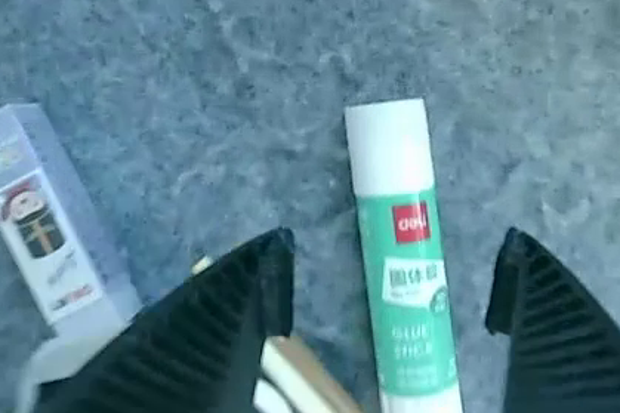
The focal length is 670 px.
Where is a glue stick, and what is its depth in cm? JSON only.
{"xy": [403, 271], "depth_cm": 15.6}
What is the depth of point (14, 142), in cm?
16.1
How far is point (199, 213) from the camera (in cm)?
17.5
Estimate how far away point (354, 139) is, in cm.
16.2
